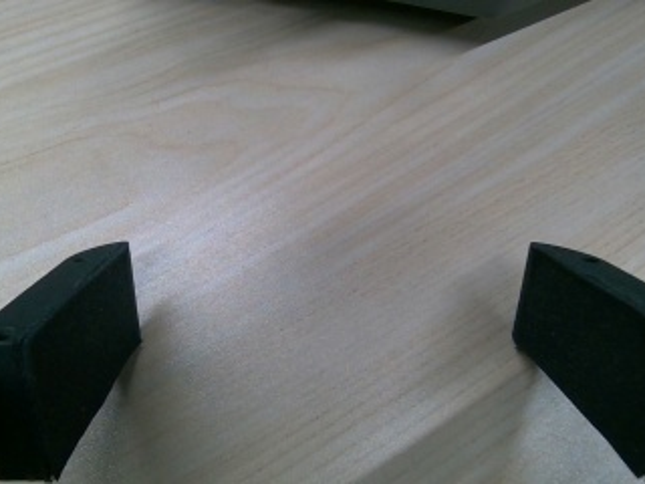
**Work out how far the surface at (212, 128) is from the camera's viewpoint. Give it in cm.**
15.7 cm

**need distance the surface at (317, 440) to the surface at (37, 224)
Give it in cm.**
10.8 cm

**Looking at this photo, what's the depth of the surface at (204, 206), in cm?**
14.1 cm

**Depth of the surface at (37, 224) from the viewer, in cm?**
13.3 cm

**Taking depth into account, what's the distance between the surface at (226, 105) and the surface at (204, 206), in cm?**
4.6 cm

